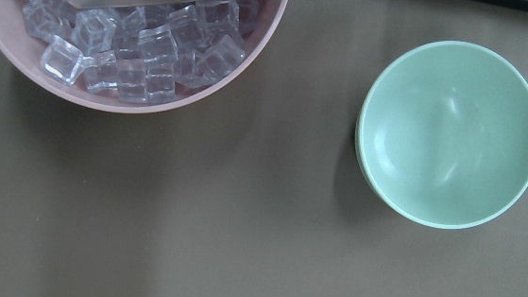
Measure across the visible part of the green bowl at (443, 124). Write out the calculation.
True size: about 13.4 cm
Opposite edges: (442, 42), (442, 227)
Size in pixels = 227 - 42 = 185 px
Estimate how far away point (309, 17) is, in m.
0.365
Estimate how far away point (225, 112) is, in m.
0.363
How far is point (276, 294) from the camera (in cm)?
36.7
